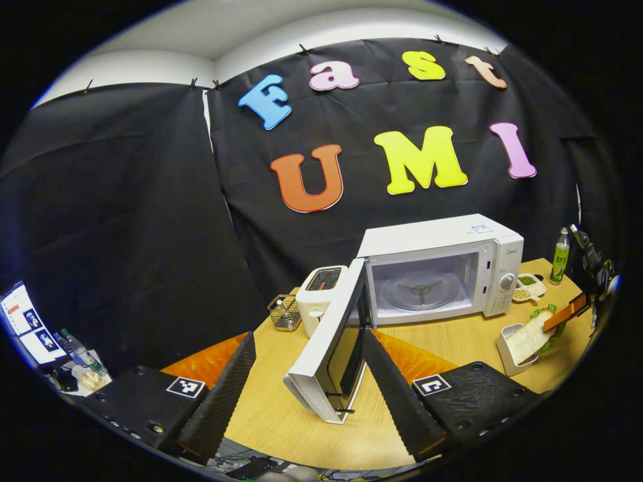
**Find the depth of the white microwave @ [442, 265]. Answer in cm. Number only.**
60.9

**What's the depth of point [185, 152] in this frame? Answer in cm. Number only.**
70.0

**What depth would a depth sensor at the camera report for the toaster @ [318, 298]? Answer in cm. Number only.**
48.1

**Tell me the distance between the white microwave @ [442, 265] and the toaster @ [318, 298]. Answer in cm. Number only.**
42.2

**Find the depth of point [270, 199]. Answer in cm. Number only.**
87.6

**Please determine whether point [173, 203] is closer to the camera than point [270, 284].**
yes

**Estimate the real-world distance between point [280, 89] and point [184, 294]. Answer in cm. Number only.**
110.0

**Measure the straight-line distance from point [270, 199] to point [248, 329]. Answer in cm. Number only.**
69.9

